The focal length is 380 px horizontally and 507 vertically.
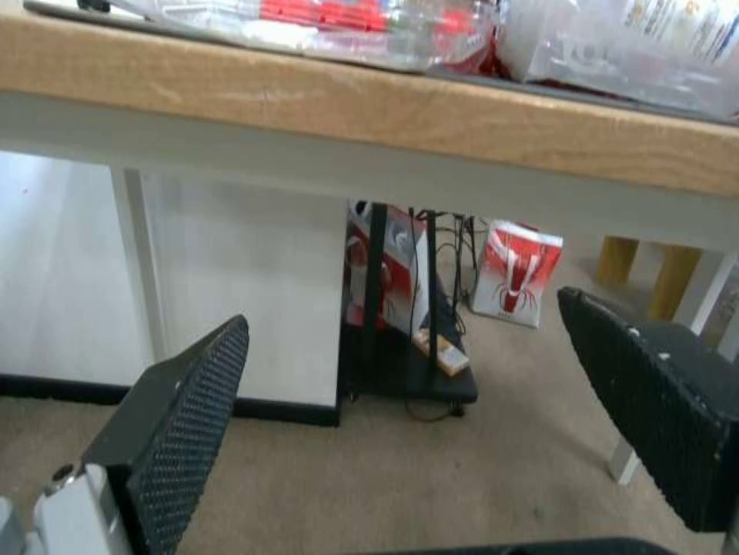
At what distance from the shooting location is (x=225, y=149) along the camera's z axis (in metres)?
0.175

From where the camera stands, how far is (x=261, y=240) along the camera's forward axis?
86.0cm

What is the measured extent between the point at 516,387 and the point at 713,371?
130.2cm

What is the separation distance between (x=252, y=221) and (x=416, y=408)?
2.087 ft

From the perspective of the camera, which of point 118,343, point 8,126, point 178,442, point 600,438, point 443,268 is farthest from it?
point 443,268

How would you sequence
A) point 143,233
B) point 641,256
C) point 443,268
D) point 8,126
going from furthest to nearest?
point 641,256 > point 443,268 > point 143,233 > point 8,126

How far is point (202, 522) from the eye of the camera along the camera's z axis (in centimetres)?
79.9

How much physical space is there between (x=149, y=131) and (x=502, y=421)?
1157 mm

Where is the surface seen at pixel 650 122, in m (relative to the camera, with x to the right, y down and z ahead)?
(0.117, -0.051, 0.156)

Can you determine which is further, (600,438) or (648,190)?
(600,438)

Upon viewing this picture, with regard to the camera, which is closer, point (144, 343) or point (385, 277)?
point (144, 343)

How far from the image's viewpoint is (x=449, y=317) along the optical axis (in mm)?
1407

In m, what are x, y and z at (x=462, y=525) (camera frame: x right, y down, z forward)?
(0.210, 0.420, 0.869)

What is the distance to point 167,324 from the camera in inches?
36.43

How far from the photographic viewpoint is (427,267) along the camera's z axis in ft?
3.593

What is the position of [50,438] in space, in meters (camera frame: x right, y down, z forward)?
(-0.790, 0.285, 0.905)

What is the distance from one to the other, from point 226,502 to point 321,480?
0.713 ft

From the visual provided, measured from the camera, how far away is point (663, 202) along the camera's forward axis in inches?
7.00

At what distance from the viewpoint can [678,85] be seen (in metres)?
0.213

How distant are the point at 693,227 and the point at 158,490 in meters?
0.237

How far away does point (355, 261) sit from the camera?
114.0 centimetres

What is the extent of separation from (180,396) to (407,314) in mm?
1098
